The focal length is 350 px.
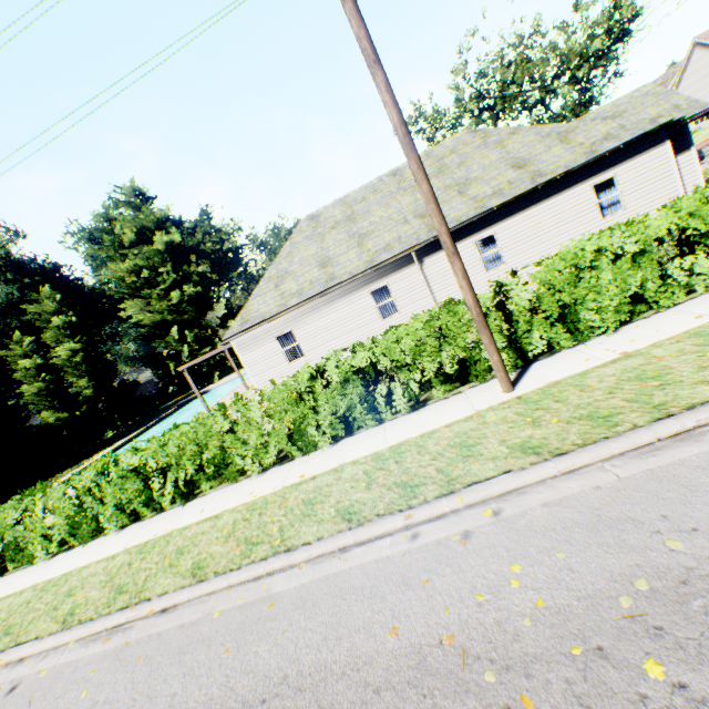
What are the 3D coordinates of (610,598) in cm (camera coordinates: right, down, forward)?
(199, 189, 275)

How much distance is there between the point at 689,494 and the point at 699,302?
16.0 ft

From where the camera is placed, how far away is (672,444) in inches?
152

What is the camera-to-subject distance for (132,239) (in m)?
40.7

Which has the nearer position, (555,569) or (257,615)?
(555,569)

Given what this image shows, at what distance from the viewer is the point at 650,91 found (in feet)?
50.2

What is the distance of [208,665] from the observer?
12.8 feet

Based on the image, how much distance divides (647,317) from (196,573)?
908cm

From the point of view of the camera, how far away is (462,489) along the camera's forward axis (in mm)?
4543

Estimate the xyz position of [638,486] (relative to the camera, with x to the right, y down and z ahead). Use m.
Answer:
(2.85, 1.33, 3.56)

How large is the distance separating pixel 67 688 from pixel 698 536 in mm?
7318

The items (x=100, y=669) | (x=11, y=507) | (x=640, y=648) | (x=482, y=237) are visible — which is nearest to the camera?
(x=640, y=648)

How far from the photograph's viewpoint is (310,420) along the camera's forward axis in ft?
25.6

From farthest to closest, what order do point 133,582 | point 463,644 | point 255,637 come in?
point 133,582
point 255,637
point 463,644

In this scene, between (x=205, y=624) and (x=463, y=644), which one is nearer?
(x=463, y=644)

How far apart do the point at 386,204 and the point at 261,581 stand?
56.5 ft

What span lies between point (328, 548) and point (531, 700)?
281 centimetres

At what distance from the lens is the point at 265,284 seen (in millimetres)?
18375

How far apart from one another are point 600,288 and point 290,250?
50.9 ft

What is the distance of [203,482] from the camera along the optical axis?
857 centimetres

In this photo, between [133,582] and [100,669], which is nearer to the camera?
[100,669]

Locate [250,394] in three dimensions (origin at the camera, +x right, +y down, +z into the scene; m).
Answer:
(-6.07, 2.37, 20.78)

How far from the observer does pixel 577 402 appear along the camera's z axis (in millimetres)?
5160
